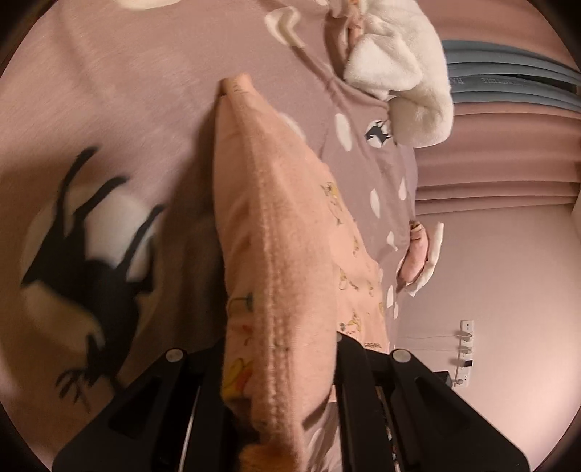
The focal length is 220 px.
Estimate the distance from the camera to the mauve spotted blanket near column 127, row 91. Reply in plain English.
=> The mauve spotted blanket near column 127, row 91 has a depth from the camera of 0.067 m.
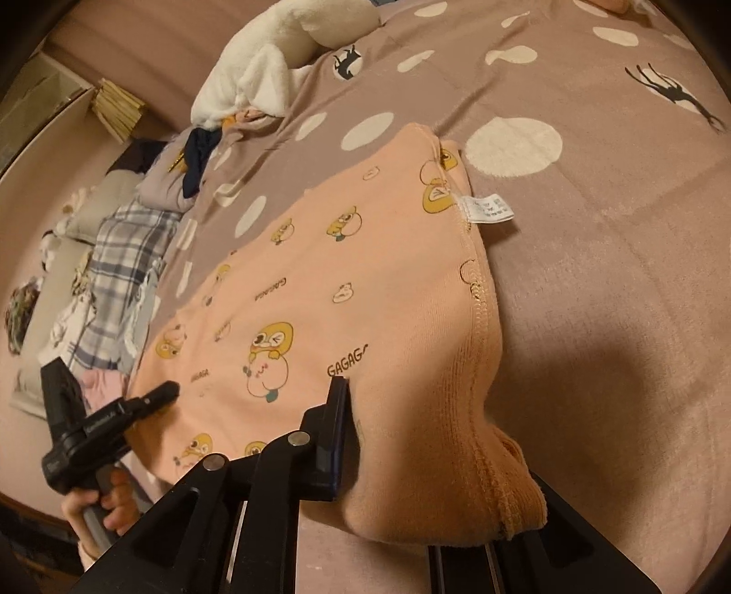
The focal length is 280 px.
Estimate the distance from the camera to the white care label near column 487, row 208. Reply in plain English.
=> The white care label near column 487, row 208 has a depth from the camera of 0.114 m.
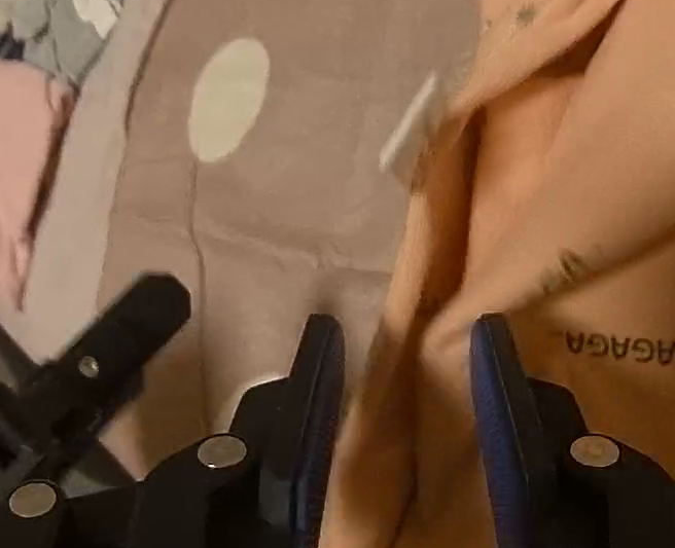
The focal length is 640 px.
Estimate the distance from the camera to the spot at column 67, row 406. Reply in plain English.
=> The spot at column 67, row 406 has a depth from the camera of 0.140 m.
